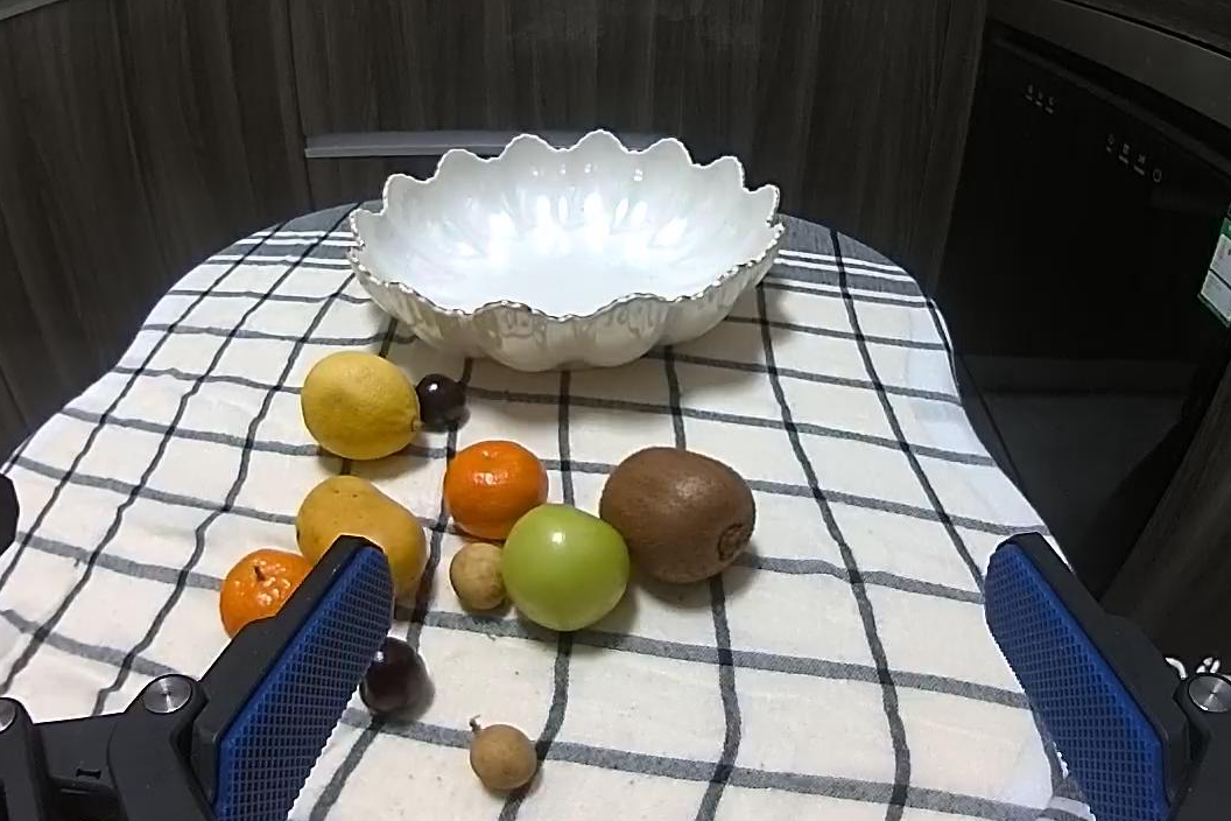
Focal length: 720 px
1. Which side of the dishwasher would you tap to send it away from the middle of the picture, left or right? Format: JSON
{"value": "left"}
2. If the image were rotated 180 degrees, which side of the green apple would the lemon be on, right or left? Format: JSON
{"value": "right"}
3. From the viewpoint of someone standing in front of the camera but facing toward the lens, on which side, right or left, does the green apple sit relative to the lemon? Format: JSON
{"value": "left"}
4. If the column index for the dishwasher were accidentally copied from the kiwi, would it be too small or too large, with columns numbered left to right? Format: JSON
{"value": "too small"}
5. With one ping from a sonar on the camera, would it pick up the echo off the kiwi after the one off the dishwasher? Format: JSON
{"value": "no"}
